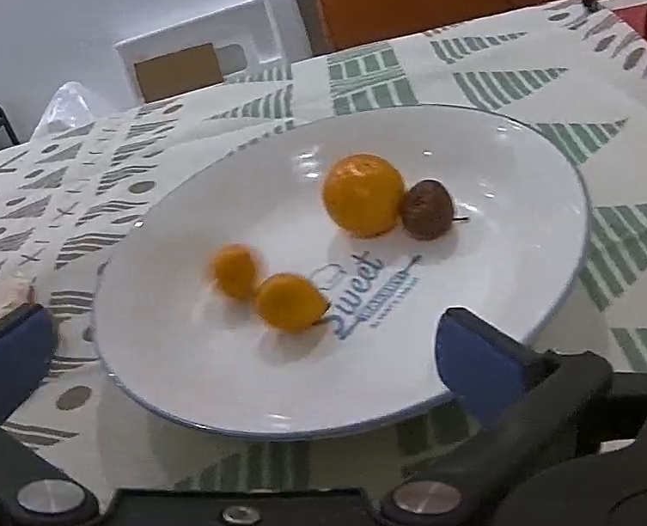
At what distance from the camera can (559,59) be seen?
0.397m

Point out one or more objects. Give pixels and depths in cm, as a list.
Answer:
- white plate [524, 159]: 26.9 cm
- dark brown fruit [427, 211]: 28.0 cm
- larger orange [363, 195]: 28.9 cm

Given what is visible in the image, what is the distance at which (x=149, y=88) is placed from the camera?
1.732 metres

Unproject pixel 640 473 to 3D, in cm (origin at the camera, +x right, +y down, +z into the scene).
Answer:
(3.6, 2.4, 6.3)

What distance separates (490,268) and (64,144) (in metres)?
0.435

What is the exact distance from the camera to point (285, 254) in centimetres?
30.9

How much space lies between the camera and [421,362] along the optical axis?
0.233m

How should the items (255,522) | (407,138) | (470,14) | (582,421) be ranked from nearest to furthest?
(255,522) → (582,421) → (407,138) → (470,14)

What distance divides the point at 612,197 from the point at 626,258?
4.3 centimetres

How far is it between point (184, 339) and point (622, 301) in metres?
0.180

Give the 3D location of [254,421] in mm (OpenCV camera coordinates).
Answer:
(-21, 51, 199)

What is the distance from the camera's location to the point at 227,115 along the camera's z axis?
477 millimetres

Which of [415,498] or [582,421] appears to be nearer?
[415,498]

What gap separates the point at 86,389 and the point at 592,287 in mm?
221

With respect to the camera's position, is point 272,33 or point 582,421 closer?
point 582,421

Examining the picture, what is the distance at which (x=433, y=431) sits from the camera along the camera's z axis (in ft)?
0.703

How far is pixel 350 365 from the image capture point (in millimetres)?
243

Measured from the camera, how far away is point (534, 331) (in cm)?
18.6
